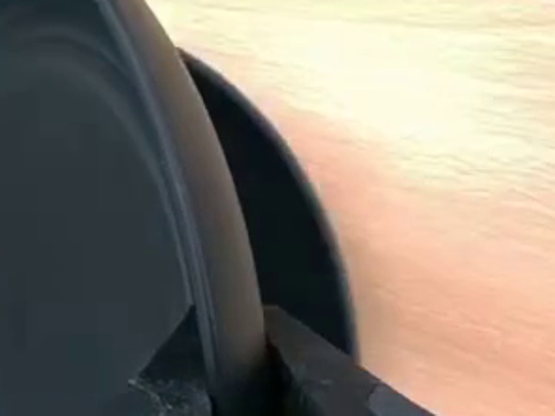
Tell me by how much the point at x=405, y=134 is farther from the camera than the point at x=46, y=81.
=> 1.1 inches.
Locate a black plate and estimate the distance from the camera (inches).
=> x=38, y=204, 6.4 inches
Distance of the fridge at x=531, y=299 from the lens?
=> Can't see any fridge.
